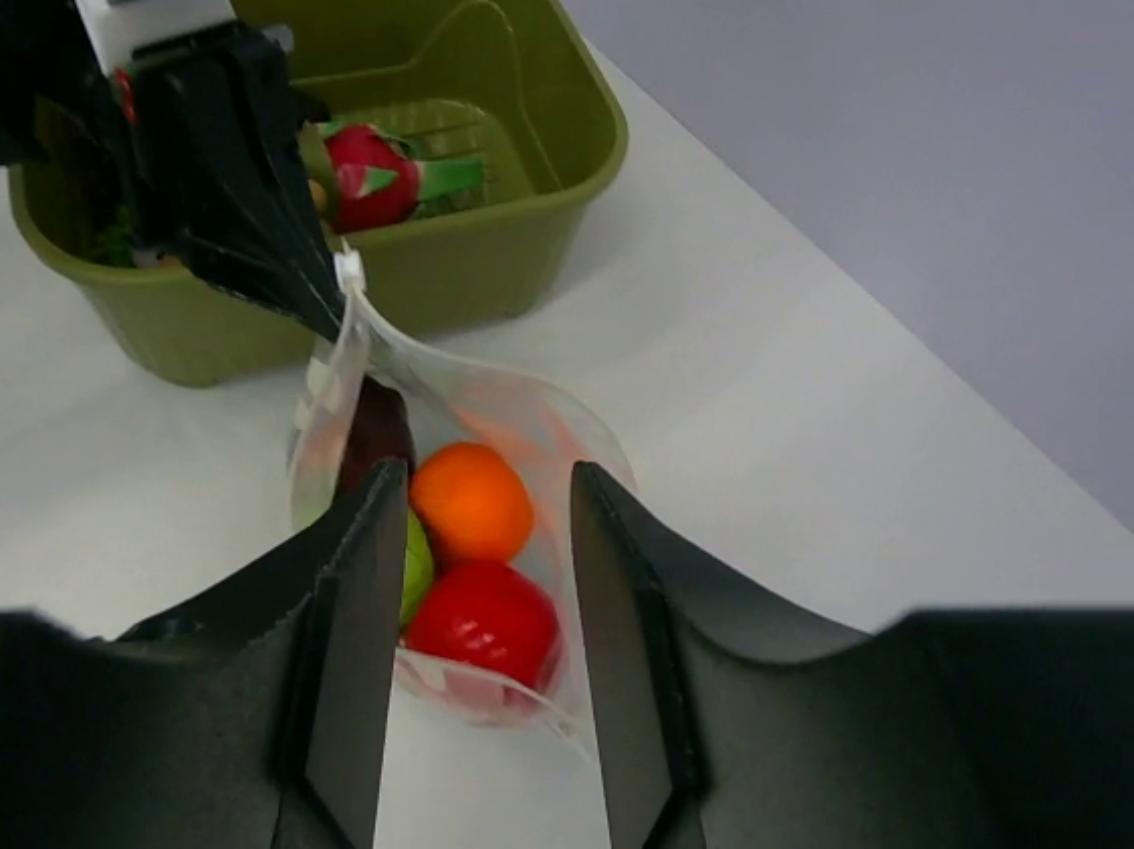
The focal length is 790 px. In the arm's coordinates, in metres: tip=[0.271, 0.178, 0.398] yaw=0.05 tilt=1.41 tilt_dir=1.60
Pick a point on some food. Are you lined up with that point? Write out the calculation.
Food: at (473, 505)
Where the gripper would land if lowered vertically: (418, 733)
Gap right in the picture ≈ 0.021 m
Gap up in the picture ≈ 0.101 m
Picture right, in the arm's axes = (cos(yaw), sin(yaw)) = (cos(0.05), sin(0.05)) = (0.999, 0.050)
Picture up, in the arm's axes = (-sin(yaw), cos(yaw)) = (-0.050, 0.999)
Move = gap right × picture right + gap up × picture up = 0.021 × (0.999, 0.050) + 0.101 × (-0.050, 0.999) = (0.016, 0.102) m
New position = tip + move = (0.271, 0.178) + (0.016, 0.102) = (0.287, 0.280) m
Distance to move = √(0.016² + 0.102²) = 0.103 m
Lined up (within 0.02 m)? 0.103 ≥ 0.02, so no
